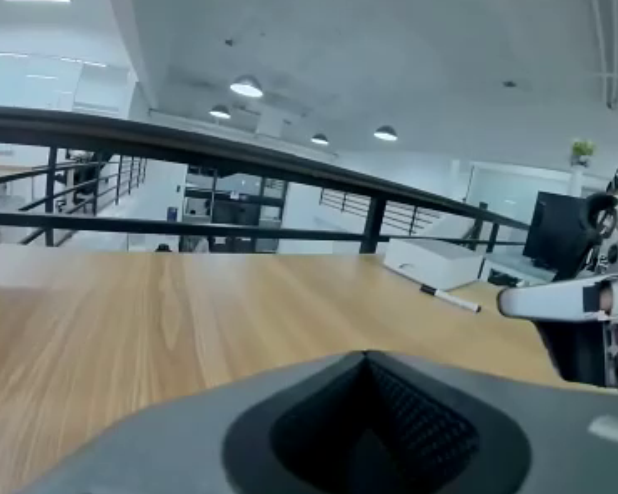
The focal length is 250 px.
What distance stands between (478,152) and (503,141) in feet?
2.01

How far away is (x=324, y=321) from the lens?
38.4cm

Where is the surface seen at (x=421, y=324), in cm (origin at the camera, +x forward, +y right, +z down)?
(39.8, 19.0, 13.8)

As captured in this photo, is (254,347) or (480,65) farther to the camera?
(480,65)

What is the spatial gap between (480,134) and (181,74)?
286.77 inches

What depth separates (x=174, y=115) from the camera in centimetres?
600.2

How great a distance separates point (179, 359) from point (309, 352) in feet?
0.49

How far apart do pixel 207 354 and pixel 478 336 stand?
1.367 feet

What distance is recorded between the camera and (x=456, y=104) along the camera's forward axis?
4.42 meters

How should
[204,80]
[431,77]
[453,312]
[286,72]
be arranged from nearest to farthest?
[453,312] < [431,77] < [286,72] < [204,80]

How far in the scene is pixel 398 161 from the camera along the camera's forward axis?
6.30 metres

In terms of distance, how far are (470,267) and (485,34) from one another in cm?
395.5

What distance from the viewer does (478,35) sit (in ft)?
7.71

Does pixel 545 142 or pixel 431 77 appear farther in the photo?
pixel 431 77

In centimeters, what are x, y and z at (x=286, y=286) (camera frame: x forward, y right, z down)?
(48.8, -4.4, 7.5)

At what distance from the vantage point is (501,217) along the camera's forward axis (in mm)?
1654

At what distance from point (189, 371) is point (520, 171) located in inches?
271.25

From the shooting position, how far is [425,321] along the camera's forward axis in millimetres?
412

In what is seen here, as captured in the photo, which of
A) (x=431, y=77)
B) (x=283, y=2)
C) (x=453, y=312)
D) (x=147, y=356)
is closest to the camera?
(x=147, y=356)

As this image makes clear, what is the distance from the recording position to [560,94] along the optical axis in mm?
2617

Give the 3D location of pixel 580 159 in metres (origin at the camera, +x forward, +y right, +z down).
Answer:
(0.994, 1.738, -0.564)

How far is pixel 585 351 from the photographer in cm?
11.6
